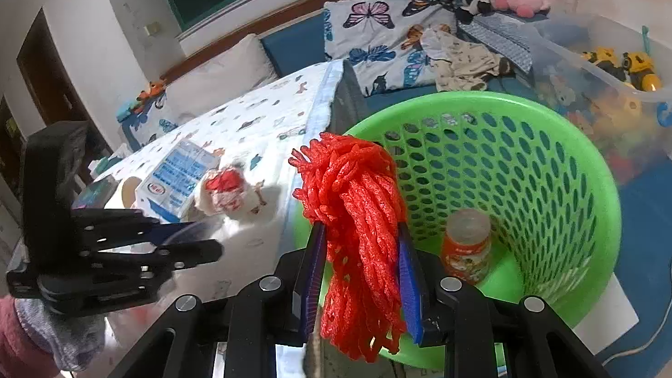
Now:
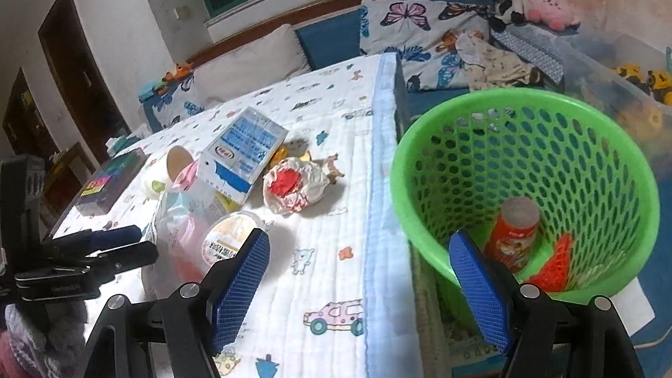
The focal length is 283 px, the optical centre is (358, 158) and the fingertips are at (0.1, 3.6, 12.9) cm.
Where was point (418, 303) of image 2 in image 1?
[311, 344]
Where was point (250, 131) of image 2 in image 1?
[182, 163]
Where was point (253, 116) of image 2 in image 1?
[186, 147]
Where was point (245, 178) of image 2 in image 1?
[175, 213]
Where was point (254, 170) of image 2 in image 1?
[183, 204]
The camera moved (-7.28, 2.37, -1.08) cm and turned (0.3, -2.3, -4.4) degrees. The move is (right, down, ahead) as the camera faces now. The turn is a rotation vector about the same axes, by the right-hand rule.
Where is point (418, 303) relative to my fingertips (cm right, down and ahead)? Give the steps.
In image 1: (311, 344)
Lens distortion: too large to triangulate
Depth by eye ≈ 16.4 cm
Right of the camera ≈ 3.9 cm
Down from the camera ≈ 9.5 cm
Offset = (right, down, depth) - fingertips = (3.9, 9.5, 16.4) - (0.1, 3.6, 12.9) = (3.8, 5.9, 3.5) cm
If I closed now, would that point be between the fingertips? no
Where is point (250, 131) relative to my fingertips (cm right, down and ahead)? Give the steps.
In image 1: (182, 163)
Lens distortion: too large to triangulate
Depth by eye ≈ 30.7 cm
Right of the camera ≈ -12.4 cm
Down from the camera ≈ -3.1 cm
Offset = (right, down, depth) - fingertips = (-12.4, -3.1, 30.7) - (0.1, 3.6, 12.9) = (-12.5, -6.7, 17.8) cm
If I closed now, would that point be between the fingertips? no
